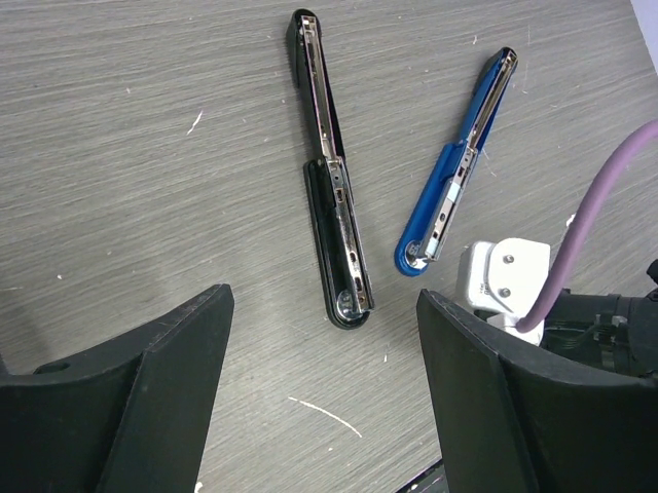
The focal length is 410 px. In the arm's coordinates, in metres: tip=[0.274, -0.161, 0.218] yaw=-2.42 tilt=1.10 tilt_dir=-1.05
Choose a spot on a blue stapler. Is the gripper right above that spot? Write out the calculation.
Blue stapler: at (424, 236)
Spot straight below the gripper: (237, 308)
Error right in the image ~ 0.170 m
Error up in the image ~ 0.070 m
Image right, in the arm's axes = (cos(yaw), sin(yaw)) = (cos(-2.42), sin(-2.42)) = (-0.751, -0.661)
Image up, in the arm's axes = (-sin(yaw), cos(yaw)) = (0.661, -0.751)
Move = error right * image right + error up * image up = 0.170 * (-0.751, -0.661) + 0.070 * (0.661, -0.751) = (-0.081, -0.165) m
Goal = tip + move = (0.274, -0.161) + (-0.081, -0.165) = (0.193, -0.326) m
Distance to move = sqrt((-0.081)**2 + (-0.165)**2) = 0.184 m
Lined up (within 0.02 m)? 0.184 >= 0.02, so no
